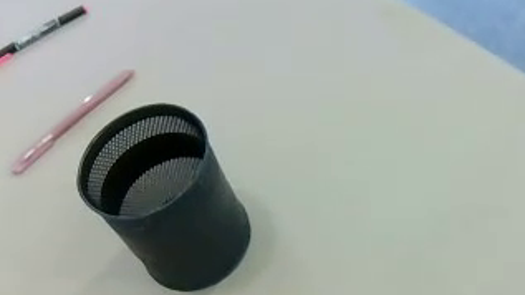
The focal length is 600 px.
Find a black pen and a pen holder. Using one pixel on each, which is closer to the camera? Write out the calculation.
Black pen: at (4, 55), depth ≈ 56.2 cm
Pen holder: at (151, 179), depth ≈ 39.6 cm
Depths: 39.6 < 56.2
Closer: pen holder
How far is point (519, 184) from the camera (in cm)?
40.9
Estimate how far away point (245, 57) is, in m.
0.509
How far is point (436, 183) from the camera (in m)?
0.419
